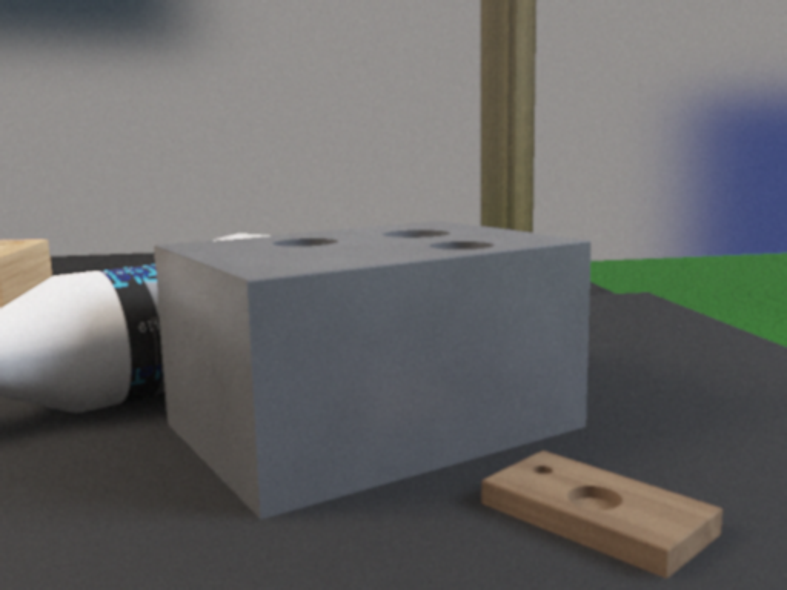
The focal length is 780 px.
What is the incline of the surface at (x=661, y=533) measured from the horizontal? 0°
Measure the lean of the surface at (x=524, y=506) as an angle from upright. 1°
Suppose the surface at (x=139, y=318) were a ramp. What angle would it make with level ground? 65°
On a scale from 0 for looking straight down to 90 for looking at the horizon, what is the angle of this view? 79°
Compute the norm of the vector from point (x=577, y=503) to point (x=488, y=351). 64 millimeters
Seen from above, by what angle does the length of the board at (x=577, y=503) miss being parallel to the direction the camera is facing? 44°
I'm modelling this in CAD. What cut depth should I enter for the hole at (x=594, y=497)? 4 millimeters
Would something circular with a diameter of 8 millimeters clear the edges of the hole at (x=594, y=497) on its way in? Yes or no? yes
